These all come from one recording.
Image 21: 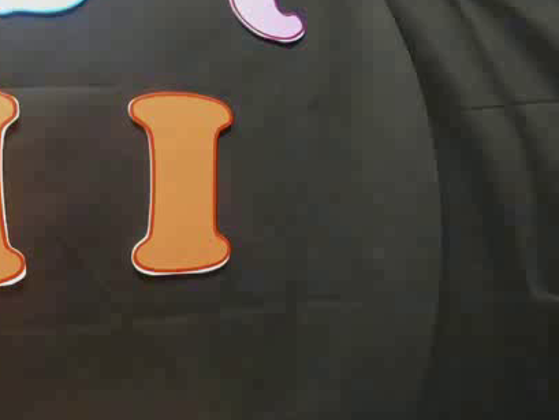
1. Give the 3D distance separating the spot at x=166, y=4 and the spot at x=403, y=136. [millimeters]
About 548 mm.
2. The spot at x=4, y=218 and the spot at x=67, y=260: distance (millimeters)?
About 113 mm.
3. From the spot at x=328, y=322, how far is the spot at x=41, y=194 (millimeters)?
About 618 mm.
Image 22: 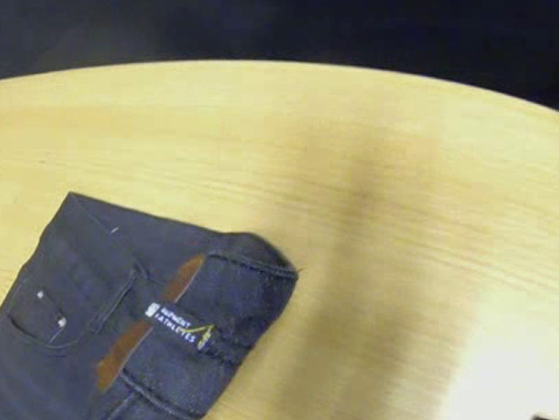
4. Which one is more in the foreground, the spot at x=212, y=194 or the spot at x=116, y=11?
The spot at x=212, y=194.
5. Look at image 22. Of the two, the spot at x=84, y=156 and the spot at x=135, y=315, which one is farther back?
The spot at x=84, y=156.
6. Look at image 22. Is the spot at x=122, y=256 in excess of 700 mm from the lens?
No.
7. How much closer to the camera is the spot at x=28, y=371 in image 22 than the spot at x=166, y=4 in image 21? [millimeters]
416 mm.
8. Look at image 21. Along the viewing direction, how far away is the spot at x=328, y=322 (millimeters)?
About 879 mm.
